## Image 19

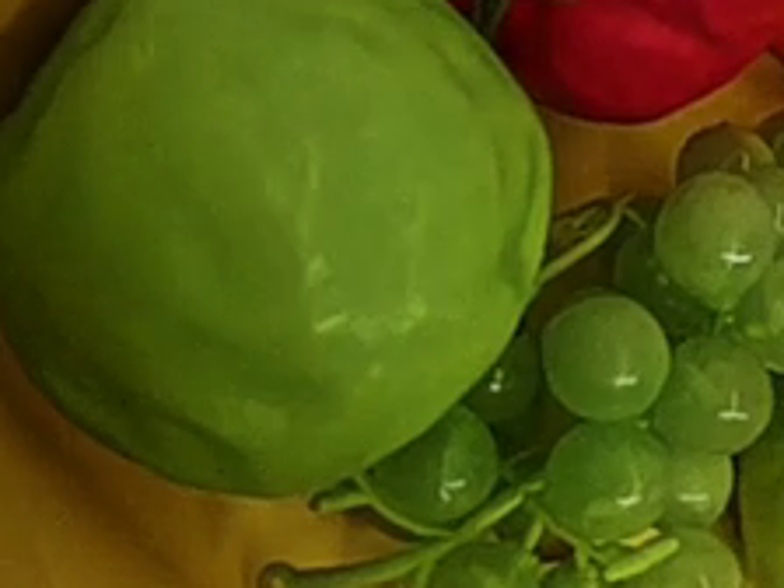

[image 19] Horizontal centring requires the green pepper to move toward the right.
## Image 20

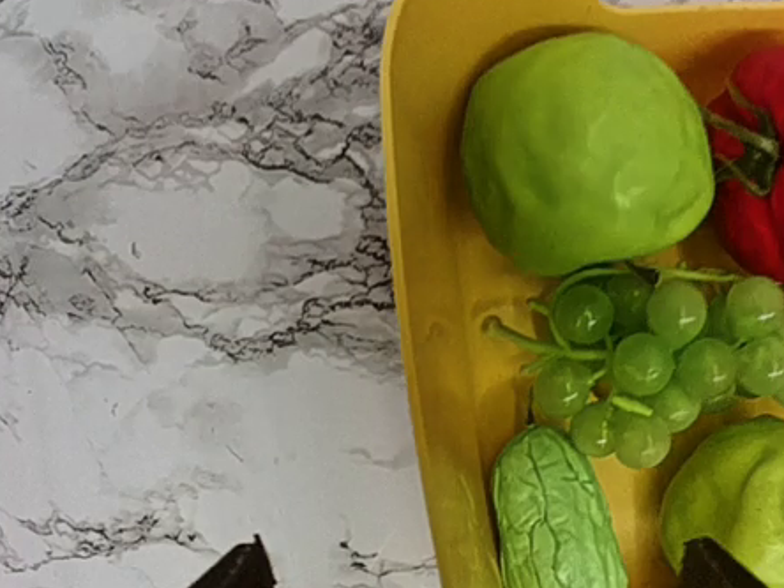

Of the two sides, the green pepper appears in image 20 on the right.
